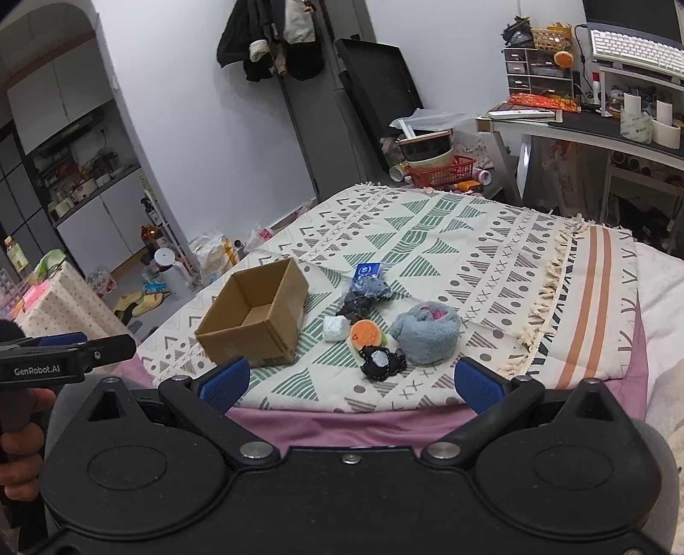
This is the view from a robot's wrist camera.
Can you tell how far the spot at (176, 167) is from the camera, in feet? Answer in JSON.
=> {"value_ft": 4.6}
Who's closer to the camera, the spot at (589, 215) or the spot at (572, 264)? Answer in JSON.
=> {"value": "spot at (572, 264)"}
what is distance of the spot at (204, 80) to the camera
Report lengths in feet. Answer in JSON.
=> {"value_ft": 4.3}
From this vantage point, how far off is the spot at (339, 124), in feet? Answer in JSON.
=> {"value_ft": 5.2}
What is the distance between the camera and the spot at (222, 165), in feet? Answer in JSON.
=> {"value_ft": 5.2}
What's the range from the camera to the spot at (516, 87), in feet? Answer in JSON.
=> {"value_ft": 2.5}
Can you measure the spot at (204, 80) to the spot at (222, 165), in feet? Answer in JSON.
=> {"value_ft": 1.7}
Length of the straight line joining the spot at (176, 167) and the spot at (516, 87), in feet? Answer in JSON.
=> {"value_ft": 5.1}
